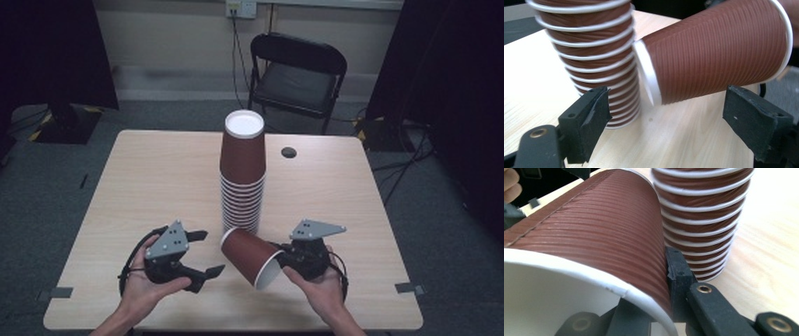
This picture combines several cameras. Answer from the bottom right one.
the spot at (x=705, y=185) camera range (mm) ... 122
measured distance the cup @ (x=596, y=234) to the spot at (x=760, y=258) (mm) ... 243
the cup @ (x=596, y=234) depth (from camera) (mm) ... 64
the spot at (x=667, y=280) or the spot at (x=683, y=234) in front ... spot at (x=667, y=280)
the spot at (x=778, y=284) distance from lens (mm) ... 213
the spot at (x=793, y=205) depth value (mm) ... 291
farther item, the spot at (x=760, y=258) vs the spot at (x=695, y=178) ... spot at (x=760, y=258)
